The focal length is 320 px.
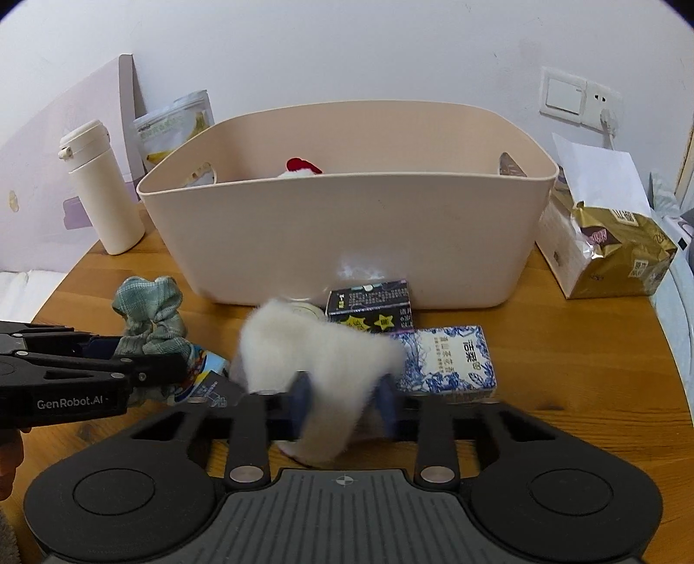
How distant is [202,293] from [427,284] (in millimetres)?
175

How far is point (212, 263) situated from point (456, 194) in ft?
0.534

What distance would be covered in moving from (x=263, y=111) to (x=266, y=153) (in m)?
0.050

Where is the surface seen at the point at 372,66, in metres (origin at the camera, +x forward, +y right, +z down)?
(0.419, 0.047, -0.385)

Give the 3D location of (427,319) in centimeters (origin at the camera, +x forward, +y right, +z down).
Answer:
(23.3, 6.1, 1.1)

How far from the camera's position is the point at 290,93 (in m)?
0.474

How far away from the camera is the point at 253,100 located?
1.603ft

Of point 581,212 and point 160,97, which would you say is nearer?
point 581,212

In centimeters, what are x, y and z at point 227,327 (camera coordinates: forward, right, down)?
(24.5, -9.1, 1.8)

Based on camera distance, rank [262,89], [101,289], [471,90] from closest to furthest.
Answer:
[101,289]
[471,90]
[262,89]

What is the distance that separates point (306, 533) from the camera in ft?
0.138

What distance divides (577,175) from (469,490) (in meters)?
0.302

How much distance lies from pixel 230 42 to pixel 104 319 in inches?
19.65

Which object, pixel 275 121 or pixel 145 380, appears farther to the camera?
pixel 275 121

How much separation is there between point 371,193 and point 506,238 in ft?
0.281

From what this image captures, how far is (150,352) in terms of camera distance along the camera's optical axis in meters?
0.172

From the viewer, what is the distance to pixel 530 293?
0.797ft

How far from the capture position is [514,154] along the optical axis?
0.225m

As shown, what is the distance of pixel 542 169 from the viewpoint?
0.174m

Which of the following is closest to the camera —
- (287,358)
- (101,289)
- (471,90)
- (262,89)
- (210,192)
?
(287,358)

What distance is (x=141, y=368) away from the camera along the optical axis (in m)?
0.156

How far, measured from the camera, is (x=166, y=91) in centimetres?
48.1

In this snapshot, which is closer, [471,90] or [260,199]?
[260,199]
